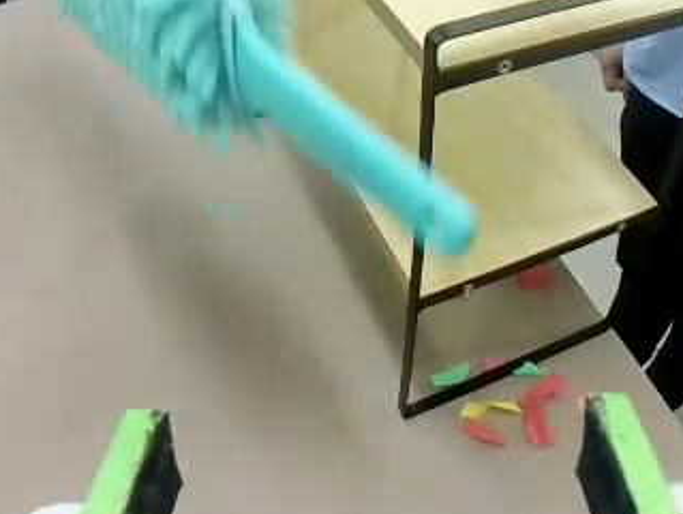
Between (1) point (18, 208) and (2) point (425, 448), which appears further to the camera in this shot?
(1) point (18, 208)

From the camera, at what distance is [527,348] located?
627mm

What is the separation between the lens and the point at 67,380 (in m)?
0.66

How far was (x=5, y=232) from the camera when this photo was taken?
0.79 metres

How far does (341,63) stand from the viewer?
2.147 feet

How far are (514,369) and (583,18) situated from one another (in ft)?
1.06

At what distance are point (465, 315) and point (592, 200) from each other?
0.18 meters

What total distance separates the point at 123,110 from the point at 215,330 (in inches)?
13.82

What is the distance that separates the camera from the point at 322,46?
67.9 cm

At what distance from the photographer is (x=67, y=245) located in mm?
763

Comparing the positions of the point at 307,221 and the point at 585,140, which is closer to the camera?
the point at 585,140

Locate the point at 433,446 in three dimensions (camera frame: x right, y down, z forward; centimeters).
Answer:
(7.0, 14.4, 57.9)

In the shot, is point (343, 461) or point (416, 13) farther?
point (343, 461)

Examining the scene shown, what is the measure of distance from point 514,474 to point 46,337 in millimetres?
431

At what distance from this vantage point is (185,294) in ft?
2.31

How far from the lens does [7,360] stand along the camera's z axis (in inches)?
26.65

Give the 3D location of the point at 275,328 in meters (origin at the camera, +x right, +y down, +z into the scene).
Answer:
(-0.057, 0.062, 0.669)
